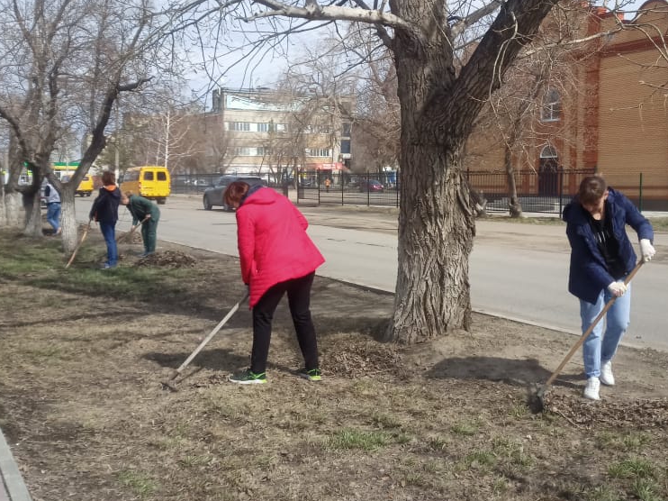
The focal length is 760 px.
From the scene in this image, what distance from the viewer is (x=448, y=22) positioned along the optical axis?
6.60 m

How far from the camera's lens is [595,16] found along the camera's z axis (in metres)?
6.43

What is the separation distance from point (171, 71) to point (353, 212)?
25.1 meters

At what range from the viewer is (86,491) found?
13.0 feet

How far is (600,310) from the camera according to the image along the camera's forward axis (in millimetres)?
5238

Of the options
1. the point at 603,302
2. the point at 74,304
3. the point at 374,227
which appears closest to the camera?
the point at 603,302

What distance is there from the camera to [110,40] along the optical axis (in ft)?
47.6

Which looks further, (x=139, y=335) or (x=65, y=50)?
(x=65, y=50)

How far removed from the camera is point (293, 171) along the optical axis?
44.4 m

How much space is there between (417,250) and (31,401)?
3087mm

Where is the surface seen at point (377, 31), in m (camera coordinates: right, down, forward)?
(0.38, -1.89, 6.52)

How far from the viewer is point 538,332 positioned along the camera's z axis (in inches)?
278

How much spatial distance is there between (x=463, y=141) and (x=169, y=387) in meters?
2.92

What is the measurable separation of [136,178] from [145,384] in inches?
1504

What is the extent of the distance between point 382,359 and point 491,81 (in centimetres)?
228

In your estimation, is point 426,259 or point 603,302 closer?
point 603,302

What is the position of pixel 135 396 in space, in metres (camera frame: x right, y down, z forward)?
(-1.42, 1.04, 5.53)

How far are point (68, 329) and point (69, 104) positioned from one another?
8.62 m

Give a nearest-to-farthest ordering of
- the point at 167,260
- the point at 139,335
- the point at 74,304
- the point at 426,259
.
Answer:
the point at 426,259
the point at 139,335
the point at 74,304
the point at 167,260

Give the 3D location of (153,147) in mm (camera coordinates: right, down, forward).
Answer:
(-12680, -7270, 54068)

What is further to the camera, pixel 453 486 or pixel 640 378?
pixel 640 378

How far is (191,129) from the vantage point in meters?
51.2

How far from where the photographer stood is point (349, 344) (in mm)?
6410
